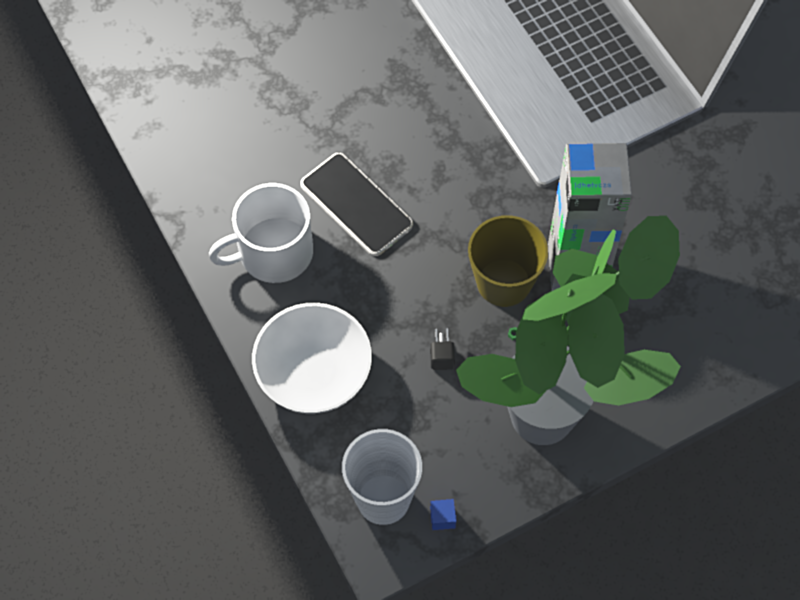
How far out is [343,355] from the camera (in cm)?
176.4

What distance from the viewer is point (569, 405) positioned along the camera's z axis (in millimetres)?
1643

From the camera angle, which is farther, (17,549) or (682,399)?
(17,549)

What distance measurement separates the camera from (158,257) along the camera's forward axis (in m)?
2.60

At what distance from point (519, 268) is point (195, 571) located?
851 mm

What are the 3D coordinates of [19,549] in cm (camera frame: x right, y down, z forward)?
(-59.6, 39.1, 237.8)

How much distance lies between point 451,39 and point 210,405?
0.83 m

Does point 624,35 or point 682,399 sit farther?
point 624,35

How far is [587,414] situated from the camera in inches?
68.39

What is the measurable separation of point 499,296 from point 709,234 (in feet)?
0.92

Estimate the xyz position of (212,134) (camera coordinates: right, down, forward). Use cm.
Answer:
(-23.5, -20.7, 190.3)

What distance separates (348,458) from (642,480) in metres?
0.94

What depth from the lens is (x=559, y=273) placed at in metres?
1.61

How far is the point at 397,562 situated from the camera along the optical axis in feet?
5.45

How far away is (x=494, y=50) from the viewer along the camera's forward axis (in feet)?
6.37

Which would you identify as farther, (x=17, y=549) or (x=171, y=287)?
(x=171, y=287)

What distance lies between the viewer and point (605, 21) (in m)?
1.96
